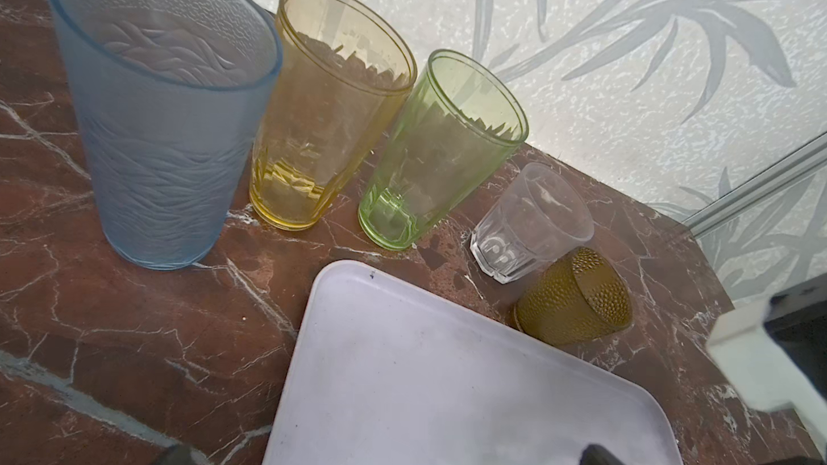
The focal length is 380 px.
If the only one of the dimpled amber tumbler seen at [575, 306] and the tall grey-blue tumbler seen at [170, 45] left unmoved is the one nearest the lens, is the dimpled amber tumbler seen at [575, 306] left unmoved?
no
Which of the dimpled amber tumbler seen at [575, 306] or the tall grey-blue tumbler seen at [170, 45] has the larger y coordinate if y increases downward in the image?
the dimpled amber tumbler
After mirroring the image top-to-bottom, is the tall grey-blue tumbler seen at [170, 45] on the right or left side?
left
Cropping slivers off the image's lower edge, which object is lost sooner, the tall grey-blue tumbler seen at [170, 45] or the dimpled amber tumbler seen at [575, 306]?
the dimpled amber tumbler
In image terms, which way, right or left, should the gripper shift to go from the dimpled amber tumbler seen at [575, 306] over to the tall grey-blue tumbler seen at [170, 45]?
left
